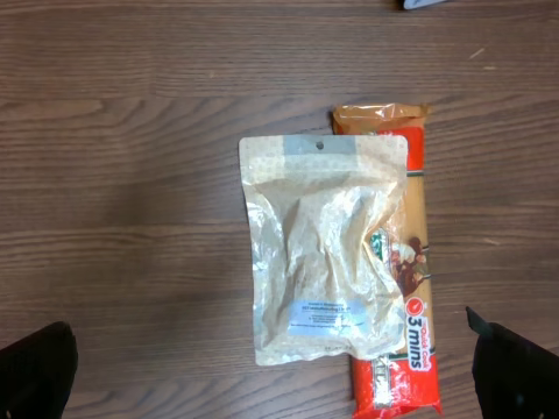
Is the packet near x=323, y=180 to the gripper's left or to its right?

right

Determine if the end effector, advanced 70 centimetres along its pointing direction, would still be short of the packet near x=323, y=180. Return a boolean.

false

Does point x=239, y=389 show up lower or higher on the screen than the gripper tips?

lower

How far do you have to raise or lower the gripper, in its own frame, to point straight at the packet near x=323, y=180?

6.6 centimetres down

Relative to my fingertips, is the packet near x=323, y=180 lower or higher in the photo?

higher

